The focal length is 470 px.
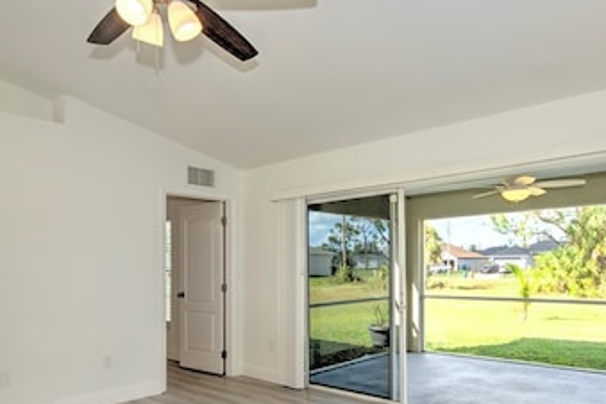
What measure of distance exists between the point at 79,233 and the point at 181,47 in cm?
206

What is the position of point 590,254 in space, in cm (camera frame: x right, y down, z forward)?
(542, 101, 830)

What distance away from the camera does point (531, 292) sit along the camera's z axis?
8.54 m

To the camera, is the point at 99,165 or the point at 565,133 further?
the point at 99,165

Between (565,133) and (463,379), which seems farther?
(463,379)

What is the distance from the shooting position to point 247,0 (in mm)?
2962

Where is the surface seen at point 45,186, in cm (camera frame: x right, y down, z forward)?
(-226, -10, 440)

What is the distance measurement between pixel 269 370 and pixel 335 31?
12.4 feet

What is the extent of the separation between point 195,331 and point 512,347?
17.1 ft

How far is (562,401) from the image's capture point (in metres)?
4.26

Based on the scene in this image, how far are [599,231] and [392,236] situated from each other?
601cm

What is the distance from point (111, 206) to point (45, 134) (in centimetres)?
82

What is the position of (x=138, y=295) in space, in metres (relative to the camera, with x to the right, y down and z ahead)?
(-1.65, 0.99, 4.85)

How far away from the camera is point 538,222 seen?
9.02 m

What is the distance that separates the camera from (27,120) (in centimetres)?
437

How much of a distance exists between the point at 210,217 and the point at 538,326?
6422 mm

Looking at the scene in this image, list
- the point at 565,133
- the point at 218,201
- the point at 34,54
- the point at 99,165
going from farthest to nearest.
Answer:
the point at 218,201
the point at 99,165
the point at 34,54
the point at 565,133

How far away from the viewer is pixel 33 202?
432 cm

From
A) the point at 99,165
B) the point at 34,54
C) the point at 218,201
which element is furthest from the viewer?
the point at 218,201

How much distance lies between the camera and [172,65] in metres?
3.89

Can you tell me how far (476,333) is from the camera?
28.9 feet

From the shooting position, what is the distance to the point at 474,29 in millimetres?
2800
